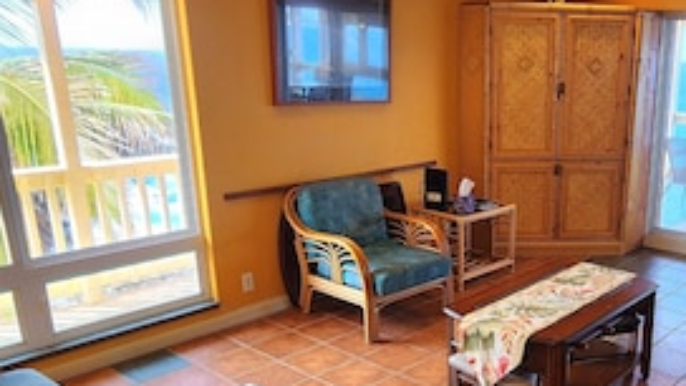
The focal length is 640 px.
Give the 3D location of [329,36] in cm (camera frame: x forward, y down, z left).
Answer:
(443, -99, 3)

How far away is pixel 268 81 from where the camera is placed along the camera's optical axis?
4221 mm

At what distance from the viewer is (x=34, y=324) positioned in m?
3.67

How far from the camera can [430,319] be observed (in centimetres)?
412

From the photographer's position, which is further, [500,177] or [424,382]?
[500,177]

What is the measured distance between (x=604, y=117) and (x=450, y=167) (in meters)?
1.35

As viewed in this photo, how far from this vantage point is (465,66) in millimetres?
5274

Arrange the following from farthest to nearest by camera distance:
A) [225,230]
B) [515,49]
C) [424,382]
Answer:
[515,49]
[225,230]
[424,382]

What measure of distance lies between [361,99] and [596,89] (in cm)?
190

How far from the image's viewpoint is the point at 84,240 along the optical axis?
12.7ft

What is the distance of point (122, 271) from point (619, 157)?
366 centimetres

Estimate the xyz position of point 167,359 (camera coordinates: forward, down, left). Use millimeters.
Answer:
(3807, 924, 895)

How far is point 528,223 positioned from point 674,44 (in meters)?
1.97

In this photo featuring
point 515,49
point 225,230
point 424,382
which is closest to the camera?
point 424,382

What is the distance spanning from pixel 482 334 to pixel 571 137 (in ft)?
9.60

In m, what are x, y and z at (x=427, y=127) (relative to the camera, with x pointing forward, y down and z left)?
(5.17, -0.51, -0.71)

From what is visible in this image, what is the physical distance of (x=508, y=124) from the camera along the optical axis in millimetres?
5100

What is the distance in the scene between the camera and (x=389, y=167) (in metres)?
4.95

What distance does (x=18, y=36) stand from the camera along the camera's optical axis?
142 inches

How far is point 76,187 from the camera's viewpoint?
385 cm

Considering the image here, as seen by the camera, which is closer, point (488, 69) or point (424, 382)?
point (424, 382)

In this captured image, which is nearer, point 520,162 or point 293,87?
point 293,87

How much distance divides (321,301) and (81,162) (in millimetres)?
1592
